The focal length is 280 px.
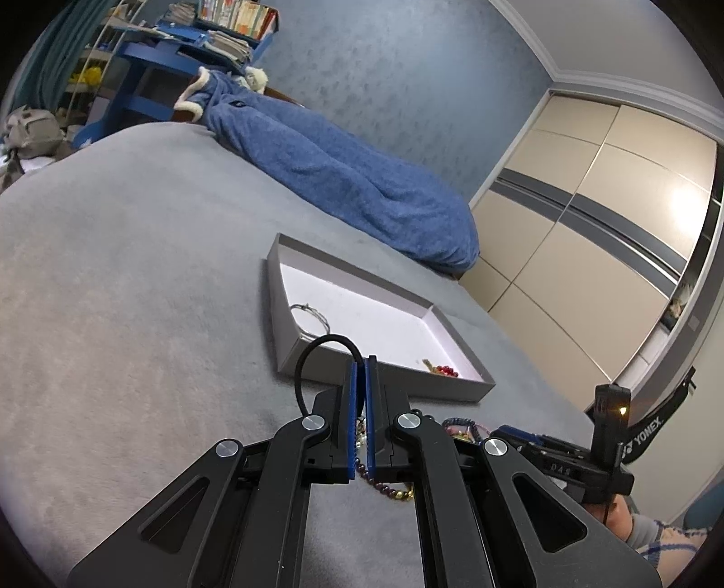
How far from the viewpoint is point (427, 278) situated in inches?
36.63

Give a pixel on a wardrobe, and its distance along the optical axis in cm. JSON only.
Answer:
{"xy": [588, 226], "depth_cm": 119.8}

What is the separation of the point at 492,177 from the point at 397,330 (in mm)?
2183

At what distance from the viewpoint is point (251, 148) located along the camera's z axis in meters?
0.80

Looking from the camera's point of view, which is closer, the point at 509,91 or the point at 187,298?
the point at 187,298

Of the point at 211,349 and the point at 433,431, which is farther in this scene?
the point at 211,349

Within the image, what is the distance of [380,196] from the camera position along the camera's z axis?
109.8cm

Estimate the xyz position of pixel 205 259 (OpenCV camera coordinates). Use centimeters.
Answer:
(-15.7, -3.9, 24.6)

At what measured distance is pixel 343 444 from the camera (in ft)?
0.23

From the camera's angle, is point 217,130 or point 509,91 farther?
point 509,91

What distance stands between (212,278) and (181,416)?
0.482 feet

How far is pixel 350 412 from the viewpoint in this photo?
84mm

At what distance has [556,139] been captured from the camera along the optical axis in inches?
59.44

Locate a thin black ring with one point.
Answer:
(324, 338)

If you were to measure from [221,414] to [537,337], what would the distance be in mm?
1601

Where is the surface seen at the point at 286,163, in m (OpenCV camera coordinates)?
(-0.267, -0.478, 0.874)

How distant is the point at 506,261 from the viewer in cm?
167.3

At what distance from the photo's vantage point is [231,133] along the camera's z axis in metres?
0.74

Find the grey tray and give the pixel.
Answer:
[389, 382]

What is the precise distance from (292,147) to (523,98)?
2146 millimetres
